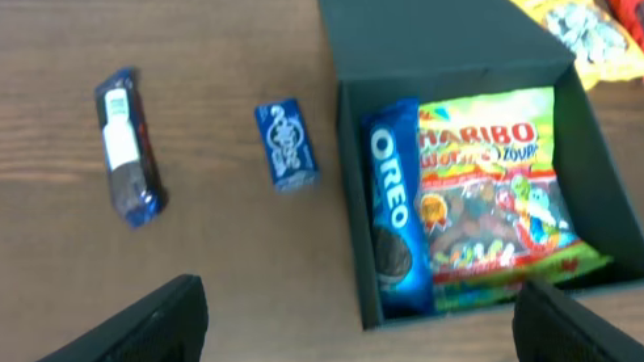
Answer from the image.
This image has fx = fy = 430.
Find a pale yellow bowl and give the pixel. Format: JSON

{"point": null}

